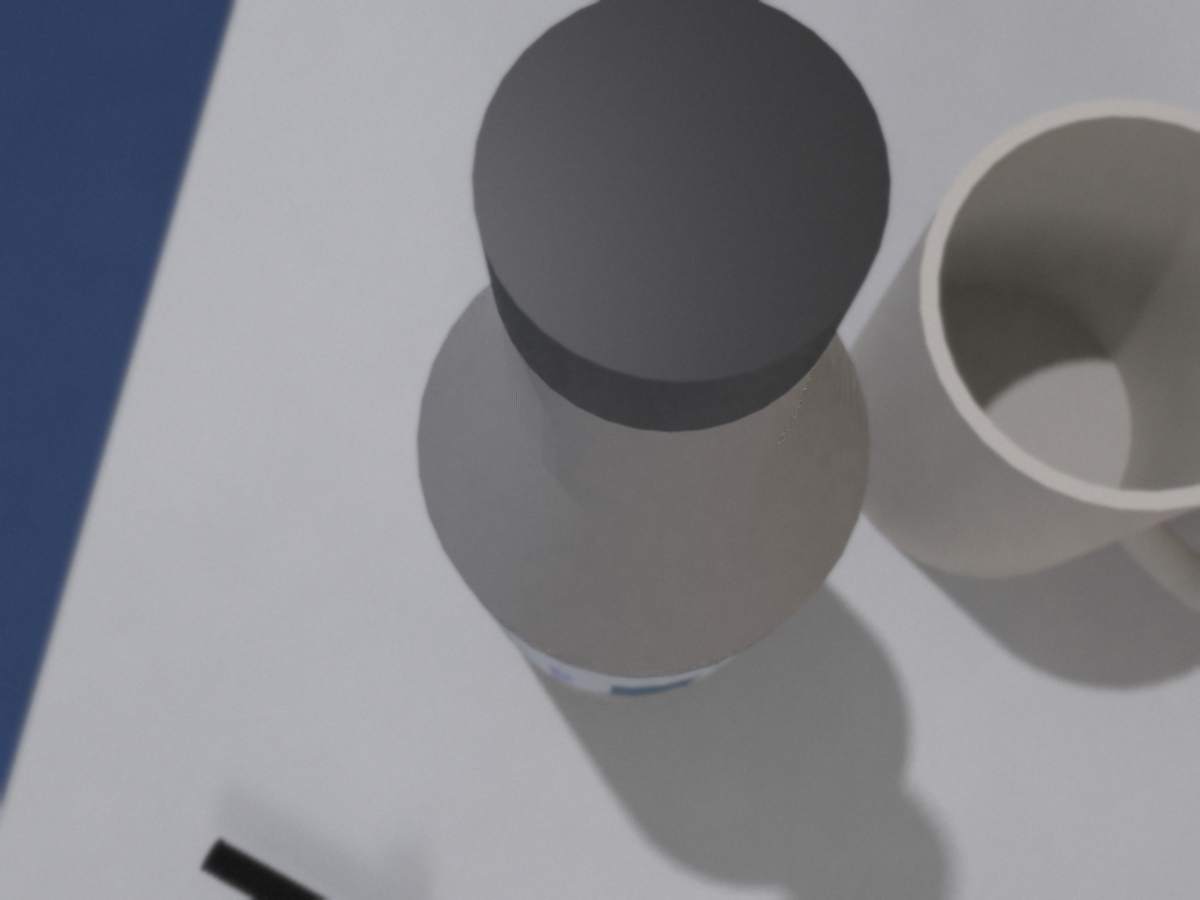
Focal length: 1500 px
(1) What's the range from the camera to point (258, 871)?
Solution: About 31.0 centimeters
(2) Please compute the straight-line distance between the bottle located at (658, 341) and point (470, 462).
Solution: About 7.4 centimeters
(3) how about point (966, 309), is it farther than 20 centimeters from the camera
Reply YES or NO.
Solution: YES
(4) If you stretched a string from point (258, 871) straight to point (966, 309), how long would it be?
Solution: About 19.7 centimeters
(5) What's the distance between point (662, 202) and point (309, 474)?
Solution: About 24.2 centimeters
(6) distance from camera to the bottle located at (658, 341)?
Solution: About 10.5 centimeters
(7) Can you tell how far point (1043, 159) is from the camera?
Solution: About 26.7 centimeters
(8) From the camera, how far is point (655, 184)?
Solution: About 10.7 centimeters
